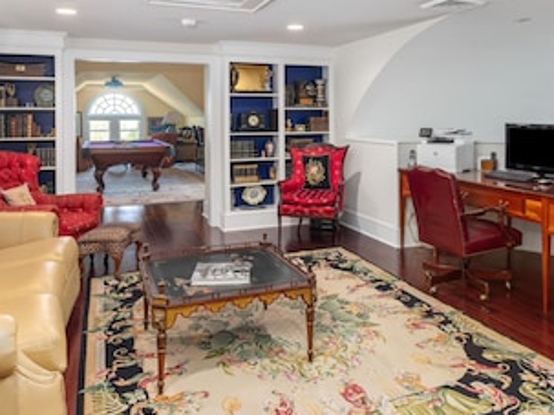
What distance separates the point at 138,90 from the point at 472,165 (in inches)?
483

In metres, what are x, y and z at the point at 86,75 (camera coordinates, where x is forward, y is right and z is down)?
(11.78, -4.32, -3.04)

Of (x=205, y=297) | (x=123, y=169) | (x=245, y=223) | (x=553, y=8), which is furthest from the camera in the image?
(x=123, y=169)

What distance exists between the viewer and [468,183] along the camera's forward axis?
401cm

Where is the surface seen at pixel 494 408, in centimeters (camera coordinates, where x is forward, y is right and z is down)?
(228, 97, 88)

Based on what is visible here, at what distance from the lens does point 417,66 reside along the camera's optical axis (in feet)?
17.1

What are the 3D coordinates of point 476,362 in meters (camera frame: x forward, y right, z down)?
(2.69, 1.05, 0.80)

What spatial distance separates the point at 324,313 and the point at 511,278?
1493 millimetres

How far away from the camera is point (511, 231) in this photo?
3.68 m

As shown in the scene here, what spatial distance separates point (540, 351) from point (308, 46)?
4.46m

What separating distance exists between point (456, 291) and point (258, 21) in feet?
9.39

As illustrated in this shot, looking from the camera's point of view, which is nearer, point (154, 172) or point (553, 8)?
point (553, 8)

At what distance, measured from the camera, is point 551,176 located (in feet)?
12.8

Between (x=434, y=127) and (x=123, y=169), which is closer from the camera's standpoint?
(x=434, y=127)

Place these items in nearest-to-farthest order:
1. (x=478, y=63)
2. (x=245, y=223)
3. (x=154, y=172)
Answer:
(x=478, y=63) < (x=245, y=223) < (x=154, y=172)

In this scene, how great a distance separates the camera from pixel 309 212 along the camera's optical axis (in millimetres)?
5439

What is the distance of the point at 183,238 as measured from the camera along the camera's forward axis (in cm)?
581

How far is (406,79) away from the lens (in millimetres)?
5383

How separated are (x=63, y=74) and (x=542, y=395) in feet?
17.1

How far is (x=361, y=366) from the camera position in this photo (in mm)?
2711

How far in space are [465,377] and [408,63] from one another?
3502 mm

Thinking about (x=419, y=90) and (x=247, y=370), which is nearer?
(x=247, y=370)

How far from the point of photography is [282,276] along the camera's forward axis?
2847 mm
